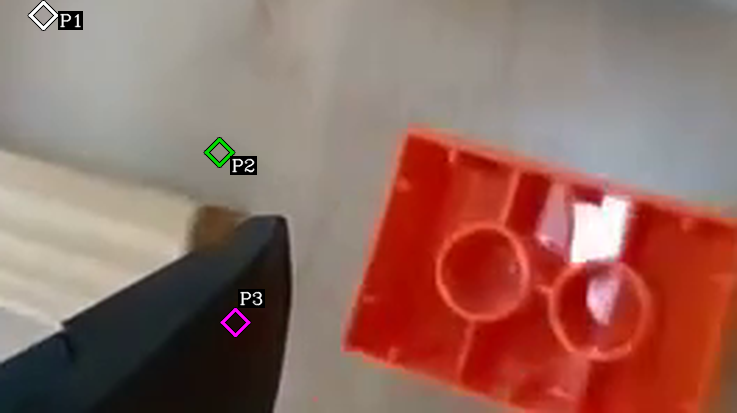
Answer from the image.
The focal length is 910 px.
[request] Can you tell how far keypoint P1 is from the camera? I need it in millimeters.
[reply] Roughly 178 mm.
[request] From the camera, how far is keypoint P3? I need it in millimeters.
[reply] Roughly 90 mm.
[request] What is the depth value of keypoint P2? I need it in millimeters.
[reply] Roughly 162 mm.
